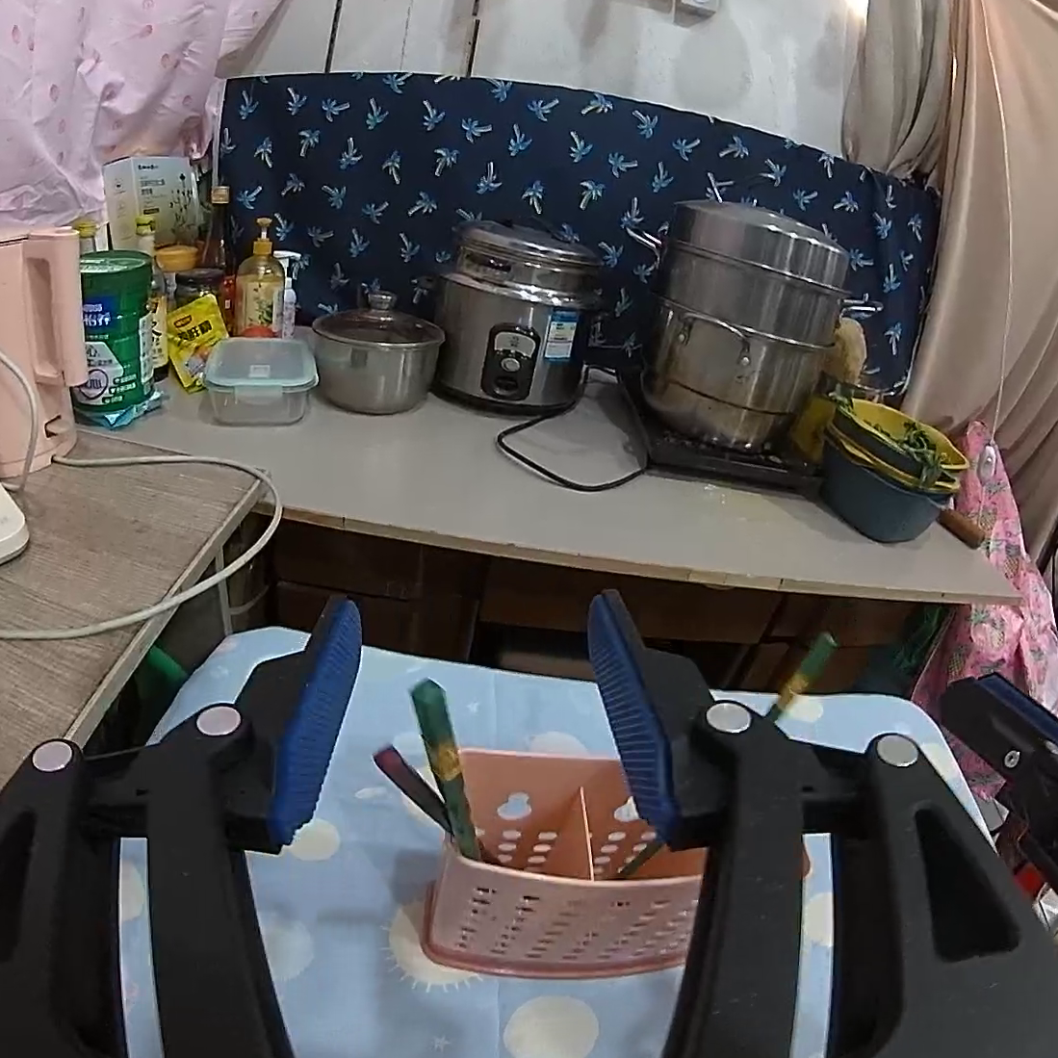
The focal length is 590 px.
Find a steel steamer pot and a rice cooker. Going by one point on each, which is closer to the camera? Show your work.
Steel steamer pot: at (750, 296), depth ≈ 67.8 cm
Rice cooker: at (520, 296), depth ≈ 78.7 cm
Compare the depths: 67.8 < 78.7
Answer: steel steamer pot
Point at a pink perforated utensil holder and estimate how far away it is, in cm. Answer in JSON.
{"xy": [547, 910], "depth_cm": 19.1}
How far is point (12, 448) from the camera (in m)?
0.45
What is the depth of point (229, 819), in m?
0.06
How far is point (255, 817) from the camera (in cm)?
6.2
